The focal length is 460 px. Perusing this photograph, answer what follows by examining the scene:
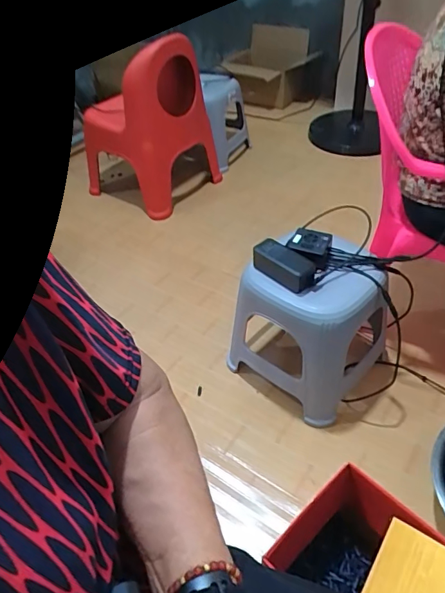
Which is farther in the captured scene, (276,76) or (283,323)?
(276,76)

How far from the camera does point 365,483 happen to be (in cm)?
72.9

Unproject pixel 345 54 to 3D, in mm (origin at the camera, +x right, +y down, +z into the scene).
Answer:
(617, -1219, 2302)

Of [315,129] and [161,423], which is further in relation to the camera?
[315,129]

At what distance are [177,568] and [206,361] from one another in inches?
35.42

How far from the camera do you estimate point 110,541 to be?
316 millimetres

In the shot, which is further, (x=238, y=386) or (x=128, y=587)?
(x=238, y=386)

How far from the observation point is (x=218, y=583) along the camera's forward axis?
27.8 centimetres

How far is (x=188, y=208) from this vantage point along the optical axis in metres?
1.841

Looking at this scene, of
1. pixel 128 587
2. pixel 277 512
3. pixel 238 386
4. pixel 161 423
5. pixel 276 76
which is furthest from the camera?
pixel 276 76

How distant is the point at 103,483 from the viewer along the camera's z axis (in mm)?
310

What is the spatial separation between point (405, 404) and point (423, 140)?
0.584m

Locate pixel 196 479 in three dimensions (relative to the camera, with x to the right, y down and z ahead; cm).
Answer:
(-1.9, 13.5, 33.8)

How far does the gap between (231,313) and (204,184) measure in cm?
82.2

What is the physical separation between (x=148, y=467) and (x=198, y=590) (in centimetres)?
8.7

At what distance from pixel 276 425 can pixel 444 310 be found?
58.8 cm

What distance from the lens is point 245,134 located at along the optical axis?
2.118 meters

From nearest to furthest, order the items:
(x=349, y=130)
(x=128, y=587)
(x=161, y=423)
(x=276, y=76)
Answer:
(x=128, y=587) → (x=161, y=423) → (x=349, y=130) → (x=276, y=76)

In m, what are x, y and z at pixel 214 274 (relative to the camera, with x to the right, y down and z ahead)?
(-0.026, -0.071, 1.458)

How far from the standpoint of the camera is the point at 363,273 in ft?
3.098

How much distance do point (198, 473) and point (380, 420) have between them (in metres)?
0.805

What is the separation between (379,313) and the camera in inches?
41.12

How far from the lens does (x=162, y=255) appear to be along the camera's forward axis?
154.9 centimetres
